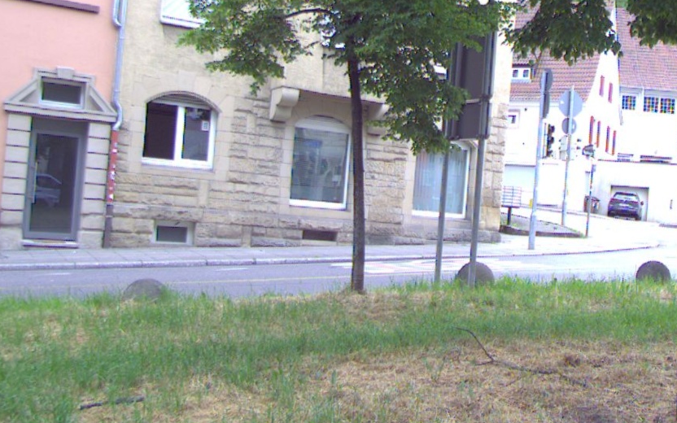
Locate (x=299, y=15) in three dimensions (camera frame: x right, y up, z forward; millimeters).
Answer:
(-405, 2058, 8795)

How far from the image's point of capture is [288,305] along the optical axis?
23.5ft

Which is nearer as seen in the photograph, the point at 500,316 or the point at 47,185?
the point at 500,316

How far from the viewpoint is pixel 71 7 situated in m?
16.9

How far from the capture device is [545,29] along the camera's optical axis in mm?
5695

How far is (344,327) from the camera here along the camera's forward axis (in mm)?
6287

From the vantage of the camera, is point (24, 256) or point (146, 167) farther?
point (146, 167)

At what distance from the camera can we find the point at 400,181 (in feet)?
66.2

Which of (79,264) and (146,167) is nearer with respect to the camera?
(79,264)

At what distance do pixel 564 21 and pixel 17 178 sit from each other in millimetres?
13546

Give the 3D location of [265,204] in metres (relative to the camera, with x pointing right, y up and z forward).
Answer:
(-1.63, 0.16, 18.72)

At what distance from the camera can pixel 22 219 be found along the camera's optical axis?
17.0m

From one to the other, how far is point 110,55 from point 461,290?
449 inches

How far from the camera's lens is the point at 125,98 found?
17.4 metres

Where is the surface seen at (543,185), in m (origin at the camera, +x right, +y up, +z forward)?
(12.19, 1.51, 46.34)

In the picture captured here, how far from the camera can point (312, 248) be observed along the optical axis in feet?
56.2

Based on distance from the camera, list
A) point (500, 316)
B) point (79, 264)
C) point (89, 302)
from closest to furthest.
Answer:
point (500, 316) → point (89, 302) → point (79, 264)

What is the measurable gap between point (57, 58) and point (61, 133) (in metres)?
1.44

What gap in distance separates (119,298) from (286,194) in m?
11.6

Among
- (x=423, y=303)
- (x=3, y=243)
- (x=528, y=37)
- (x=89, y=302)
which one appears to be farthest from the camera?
(x=3, y=243)

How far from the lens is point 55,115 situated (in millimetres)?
17140

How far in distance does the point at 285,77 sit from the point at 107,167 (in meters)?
4.19

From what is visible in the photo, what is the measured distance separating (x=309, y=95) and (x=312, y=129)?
1106mm
